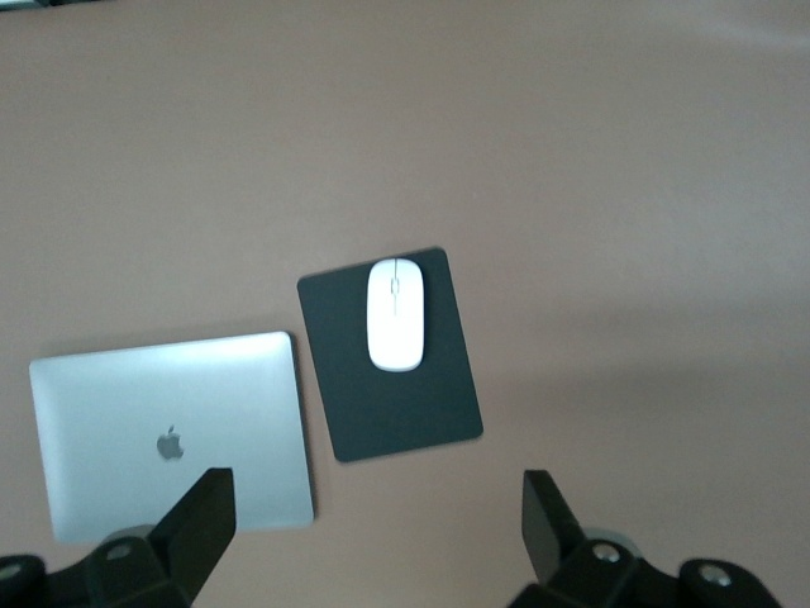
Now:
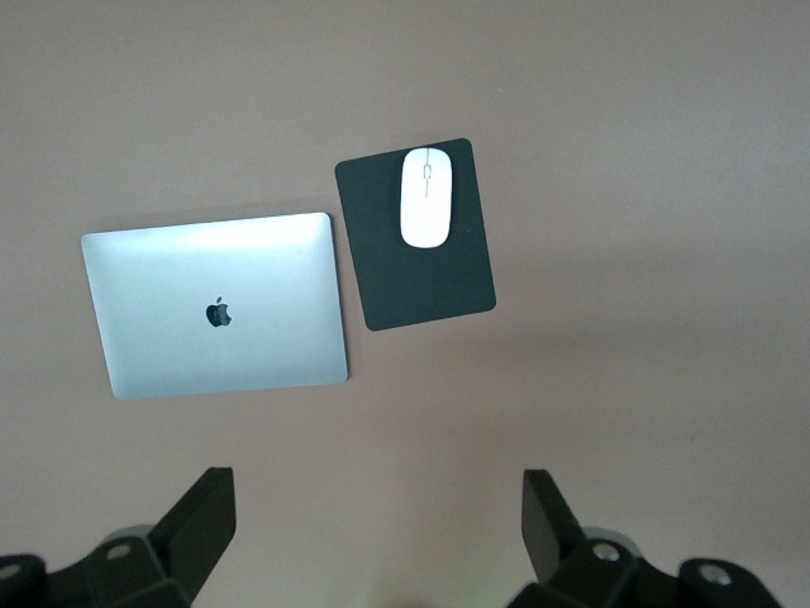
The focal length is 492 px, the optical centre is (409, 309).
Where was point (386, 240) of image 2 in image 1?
[354, 360]
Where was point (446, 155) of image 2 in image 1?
[416, 266]
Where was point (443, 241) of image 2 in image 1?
[418, 361]
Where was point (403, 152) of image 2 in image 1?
[369, 265]
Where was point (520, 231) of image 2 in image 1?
[507, 347]
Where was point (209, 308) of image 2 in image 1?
[160, 439]
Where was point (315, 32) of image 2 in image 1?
[275, 144]
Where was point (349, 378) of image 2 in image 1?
[316, 519]
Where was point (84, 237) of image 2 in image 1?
[32, 363]
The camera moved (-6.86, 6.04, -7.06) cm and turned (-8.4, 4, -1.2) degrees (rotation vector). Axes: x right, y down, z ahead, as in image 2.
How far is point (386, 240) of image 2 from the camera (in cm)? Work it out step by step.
In image 1: (354, 360)
Lens distortion: small
Without the rotation = (354, 360) rotated by (8.4, -4, 1.2) degrees = (319, 286)
Parallax in x = 319 − 386 = -67 px
Pixels from centre = 319 − 409 = -90 px
Depth = (focal length × move right − pixels from centre × move ahead) ÷ parallax = (492 × (-6.86) − (-90) × (-7.06)) ÷ (-67) = (-3375.12 − 635.4) ÷ (-67) = -4010.52 ÷ (-67) = 59.9 cm
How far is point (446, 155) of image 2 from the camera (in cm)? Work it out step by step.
In image 1: (416, 266)
Lens distortion: small
Without the rotation = (416, 266) rotated by (8.4, -4, 1.2) degrees = (383, 191)
Parallax in x = 383 − 446 = -63 px
Pixels from centre = 383 − 409 = -26 px
Depth = (focal length × move right − pixels from centre × move ahead) ÷ parallax = (492 × (-6.86) − (-26) × (-7.06)) ÷ (-63) = (-3375.12 − 183.56) ÷ (-63) = -3558.68 ÷ (-63) = 56.5 cm
